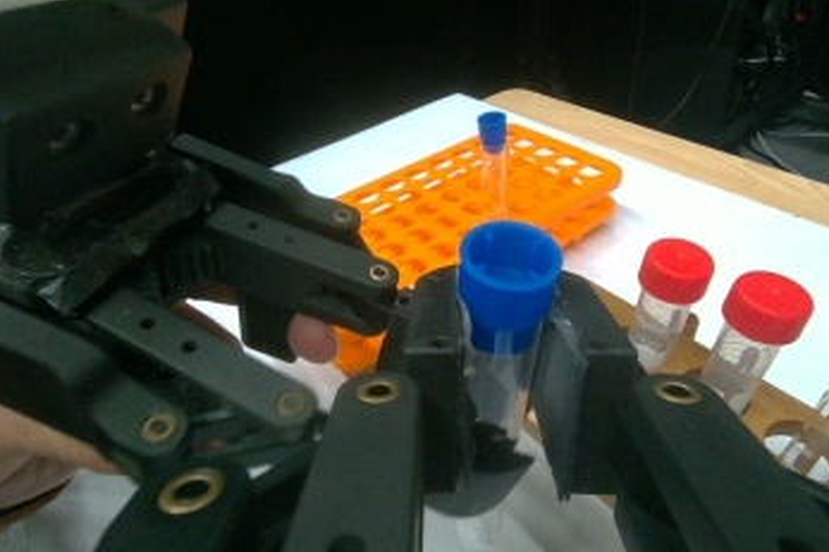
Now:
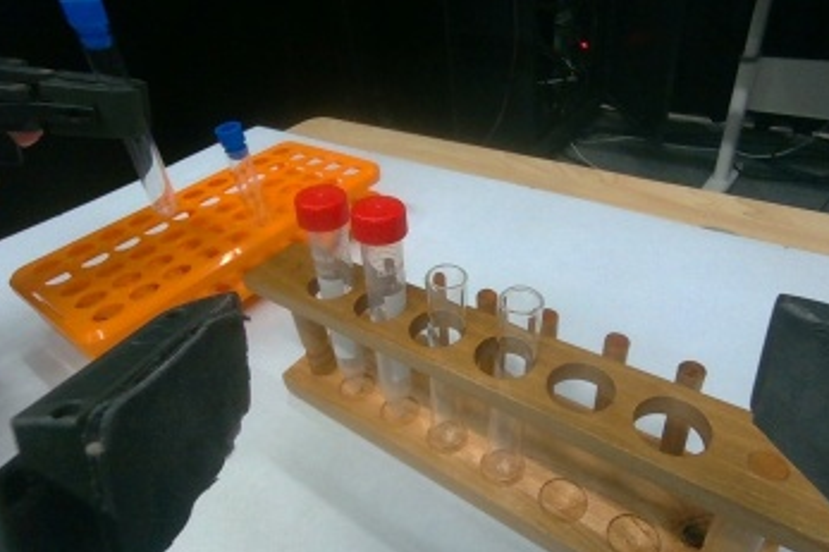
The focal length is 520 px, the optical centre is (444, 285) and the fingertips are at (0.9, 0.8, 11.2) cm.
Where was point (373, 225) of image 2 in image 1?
[774, 321]
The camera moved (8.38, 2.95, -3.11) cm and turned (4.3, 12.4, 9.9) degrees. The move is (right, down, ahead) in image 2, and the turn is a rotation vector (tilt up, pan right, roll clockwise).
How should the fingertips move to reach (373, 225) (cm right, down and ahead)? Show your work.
Match in image 1: (774, 321)
Lens distortion: small
Corrected for the turn = (774, 321) rotated by (-4.3, -12.4, -9.9) degrees = (639, 312)
Parallax in x = 639 - 373 = 266 px
Pixels from centre = 639 - 444 = 195 px
Depth = (focal length · move right - pixels from centre · move ahead) / parallax = (520 · 8.38 - 195 · (-3.11)) / 266 = (4357.6 - (-606.45)) / 266 = 4964.05 / 266 = 18.7 cm
Right of the camera = (x - centre x) · depth / focal length = (373 - 444) · 18.7 / 520 = -2.6 cm
Down from the camera = (y - centre y) · depth / focal length = (225 - 285) · 18.7 / 520 = -2.2 cm
From the fingertips = (right, down, depth) - fingertips = (-2.6, -2.2, 18.7) - (0.9, 0.8, 11.2) = (-3.5, -3.0, 7.5) cm
Would the fingertips close on that exact spot? no
